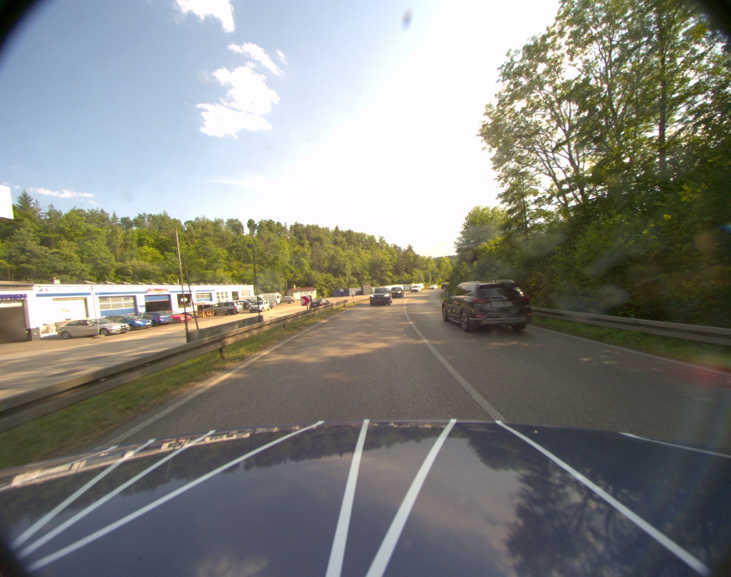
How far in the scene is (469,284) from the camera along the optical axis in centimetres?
2475

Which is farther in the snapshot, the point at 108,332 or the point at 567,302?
the point at 108,332

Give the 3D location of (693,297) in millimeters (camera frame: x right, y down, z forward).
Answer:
(7824, 157, 6160)

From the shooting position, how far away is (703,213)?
21.4 feet

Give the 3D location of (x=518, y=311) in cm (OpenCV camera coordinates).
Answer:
(361, 48, 611)

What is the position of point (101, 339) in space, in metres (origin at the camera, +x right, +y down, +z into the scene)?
(-19.14, 3.48, 18.53)

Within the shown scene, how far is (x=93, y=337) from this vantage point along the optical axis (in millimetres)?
20303

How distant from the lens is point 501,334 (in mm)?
6230

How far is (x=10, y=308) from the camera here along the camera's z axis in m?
18.1

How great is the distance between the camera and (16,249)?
47.3 metres

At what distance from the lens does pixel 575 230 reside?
1444 centimetres

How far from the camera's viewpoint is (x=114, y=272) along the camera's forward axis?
197 ft

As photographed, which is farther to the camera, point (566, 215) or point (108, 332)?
point (108, 332)

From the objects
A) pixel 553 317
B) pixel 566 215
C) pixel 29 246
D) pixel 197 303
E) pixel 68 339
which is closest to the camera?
pixel 553 317

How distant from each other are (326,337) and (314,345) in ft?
4.39

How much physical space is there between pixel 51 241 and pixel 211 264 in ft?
119

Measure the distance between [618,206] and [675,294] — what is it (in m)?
7.00

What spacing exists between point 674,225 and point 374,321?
10.9 meters

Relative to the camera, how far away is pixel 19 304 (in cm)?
1857

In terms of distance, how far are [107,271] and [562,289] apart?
270 ft

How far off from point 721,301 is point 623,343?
2262 mm

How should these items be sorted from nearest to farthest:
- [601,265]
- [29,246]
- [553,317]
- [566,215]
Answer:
[553,317]
[601,265]
[566,215]
[29,246]

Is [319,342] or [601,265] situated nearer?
[319,342]
